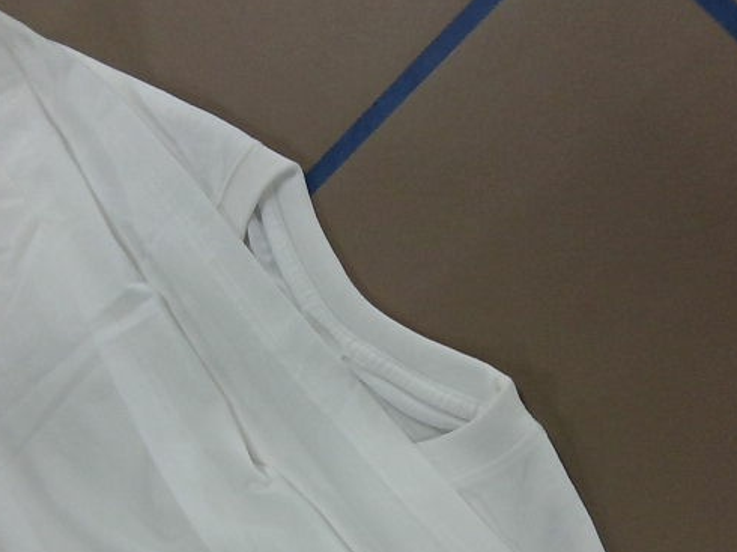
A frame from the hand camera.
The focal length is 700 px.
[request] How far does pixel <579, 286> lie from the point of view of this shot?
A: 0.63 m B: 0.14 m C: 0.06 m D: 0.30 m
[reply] D
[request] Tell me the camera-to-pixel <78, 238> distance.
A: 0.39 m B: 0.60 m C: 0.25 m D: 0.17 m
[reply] A
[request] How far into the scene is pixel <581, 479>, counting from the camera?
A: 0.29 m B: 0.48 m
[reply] A
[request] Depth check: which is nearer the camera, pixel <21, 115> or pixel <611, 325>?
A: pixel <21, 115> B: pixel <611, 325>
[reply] B
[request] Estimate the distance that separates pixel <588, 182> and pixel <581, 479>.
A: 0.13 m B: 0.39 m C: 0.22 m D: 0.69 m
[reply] A
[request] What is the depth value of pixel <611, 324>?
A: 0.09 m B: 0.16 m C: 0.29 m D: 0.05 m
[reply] C
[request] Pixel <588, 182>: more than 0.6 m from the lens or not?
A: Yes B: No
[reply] B
